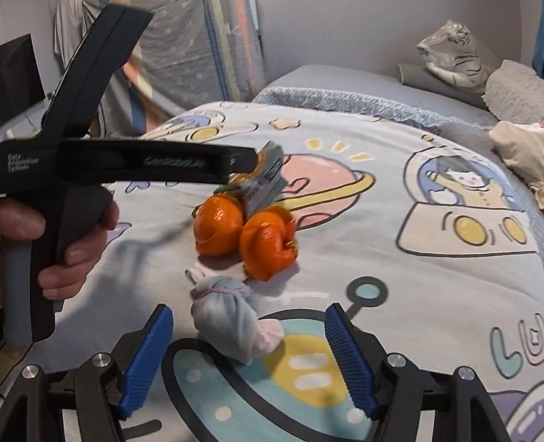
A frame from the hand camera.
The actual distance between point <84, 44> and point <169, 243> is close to 19 centimeters.
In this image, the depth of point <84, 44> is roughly 8 centimeters.
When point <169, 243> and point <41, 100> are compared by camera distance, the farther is point <41, 100>.
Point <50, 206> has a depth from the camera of 10 centimeters.
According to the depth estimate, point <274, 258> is 20 centimeters from the camera.
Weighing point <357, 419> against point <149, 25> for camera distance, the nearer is point <357, 419>.
